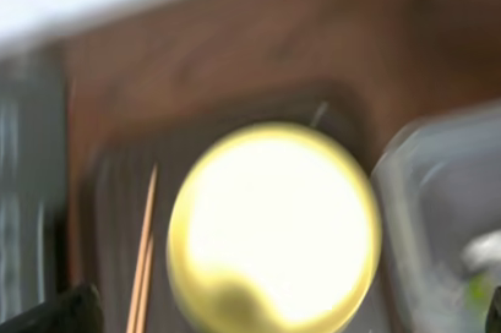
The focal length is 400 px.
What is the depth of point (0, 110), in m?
0.379
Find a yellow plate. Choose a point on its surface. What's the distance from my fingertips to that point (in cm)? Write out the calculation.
Where the fingertips would meet: at (288, 321), depth ~ 9.5 cm
Yellow plate: at (274, 230), depth ~ 35.6 cm
Ahead = object depth - fingertip depth = 35.6 - 9.5 = 26.1 cm
Right of the fingertips ~ -1.2 cm
Down from the fingertips ~ 1.4 cm
Straight-line distance = sqrt(ahead**2 + right**2 + down**2) = sqrt(26.1**2 + (-1.2)**2 + 1.4**2) = 26.2 cm
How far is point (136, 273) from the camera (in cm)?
38.7
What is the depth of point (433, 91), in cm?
33.8
